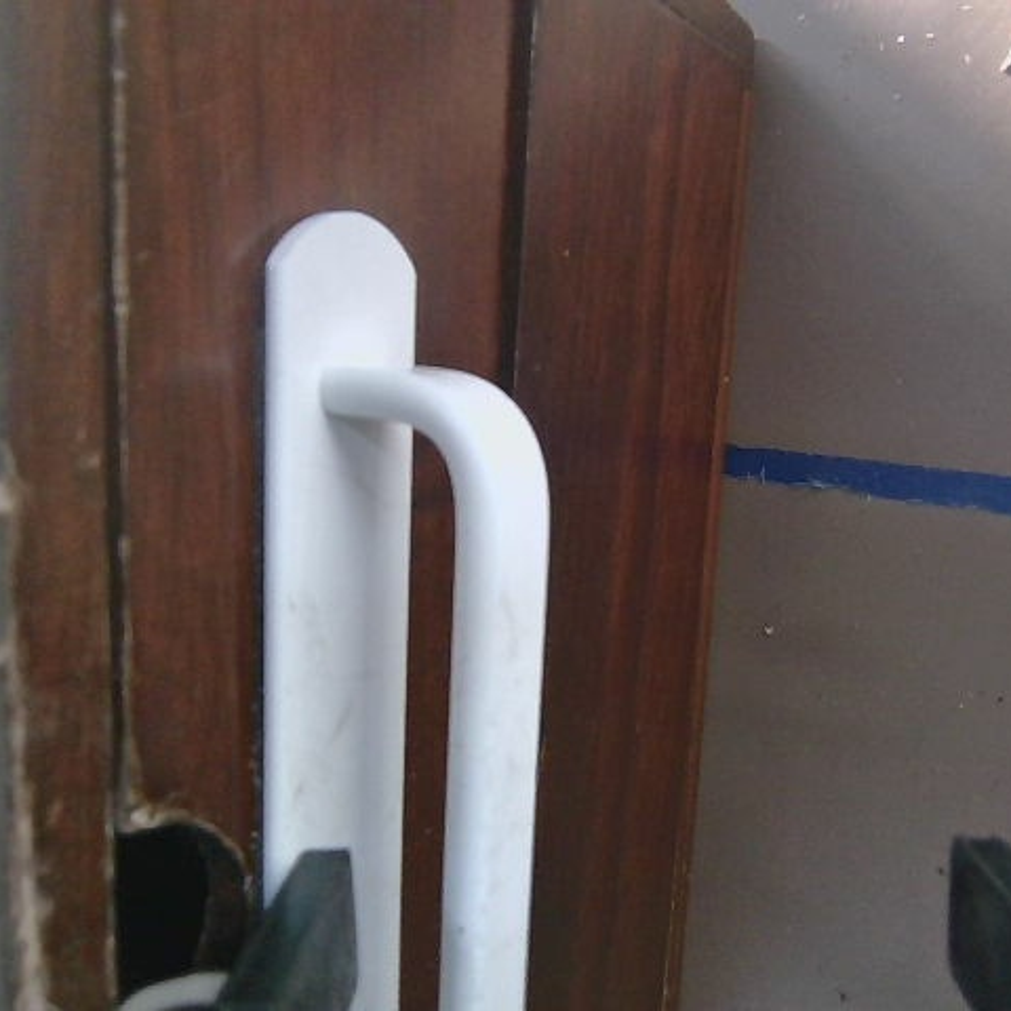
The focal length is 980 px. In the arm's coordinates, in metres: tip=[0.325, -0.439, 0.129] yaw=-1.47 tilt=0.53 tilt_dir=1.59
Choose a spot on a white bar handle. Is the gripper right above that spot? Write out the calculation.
White bar handle: pixel (342, 274)
Where the gripper would land: (854, 685)
Gap right in the picture ~ -0.027 m
Gap up in the picture ~ 0.093 m
Picture right, in the arm's axes = (cos(yaw), sin(yaw)) = (cos(-1.47), sin(-1.47)) = (0.101, -0.995)
Picture up, in the arm's axes = (-sin(yaw), cos(yaw)) = (0.995, 0.101)
Move = gap right * picture right + gap up * picture up = -0.027 * (0.101, -0.995) + 0.093 * (0.995, 0.101) = (0.090, 0.036) m
New position = tip + move = (0.325, -0.439) + (0.090, 0.036) = (0.415, -0.403) m
Length of the move = sqrt(0.090**2 + 0.036**2) = 0.097 m
Lined up (within 0.02 m)? 0.097 >= 0.02, so no
